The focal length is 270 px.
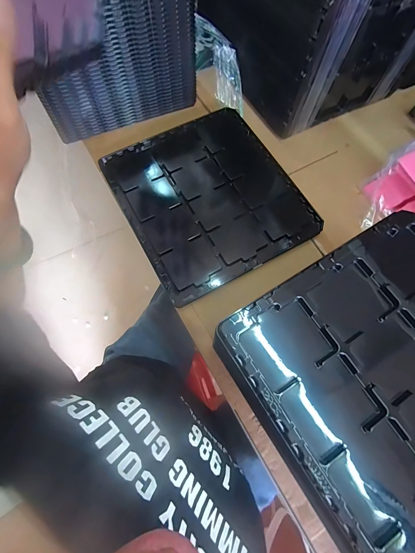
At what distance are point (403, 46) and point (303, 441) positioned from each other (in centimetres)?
77.4

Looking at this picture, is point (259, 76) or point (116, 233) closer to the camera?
point (259, 76)

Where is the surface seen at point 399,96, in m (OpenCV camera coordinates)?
(0.491, -0.462, 0.692)

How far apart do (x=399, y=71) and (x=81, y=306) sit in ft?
4.353

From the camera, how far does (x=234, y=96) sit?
64.0 cm

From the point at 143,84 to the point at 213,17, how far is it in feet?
0.736

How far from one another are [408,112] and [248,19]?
448mm

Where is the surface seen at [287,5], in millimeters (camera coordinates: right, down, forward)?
(155, -525, 523)

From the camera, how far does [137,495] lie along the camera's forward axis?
8.21 inches

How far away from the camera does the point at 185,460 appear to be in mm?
271

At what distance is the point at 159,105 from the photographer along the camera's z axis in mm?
635

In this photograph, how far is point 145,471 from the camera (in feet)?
0.761

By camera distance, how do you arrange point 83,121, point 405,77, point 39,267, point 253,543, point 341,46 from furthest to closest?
point 39,267 > point 405,77 > point 83,121 > point 341,46 > point 253,543

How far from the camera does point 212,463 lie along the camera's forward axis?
29.7cm

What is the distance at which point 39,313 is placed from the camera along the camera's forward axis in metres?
1.172

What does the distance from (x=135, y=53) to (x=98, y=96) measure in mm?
112

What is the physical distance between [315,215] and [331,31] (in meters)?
0.299

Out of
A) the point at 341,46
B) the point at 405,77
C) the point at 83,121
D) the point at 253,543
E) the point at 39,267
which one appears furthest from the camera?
the point at 39,267

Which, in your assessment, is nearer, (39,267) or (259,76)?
(259,76)

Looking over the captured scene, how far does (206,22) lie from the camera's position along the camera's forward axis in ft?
1.940

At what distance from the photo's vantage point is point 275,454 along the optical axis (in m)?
0.428

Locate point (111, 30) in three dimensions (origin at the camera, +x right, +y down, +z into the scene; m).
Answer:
(-0.169, -0.431, 0.474)
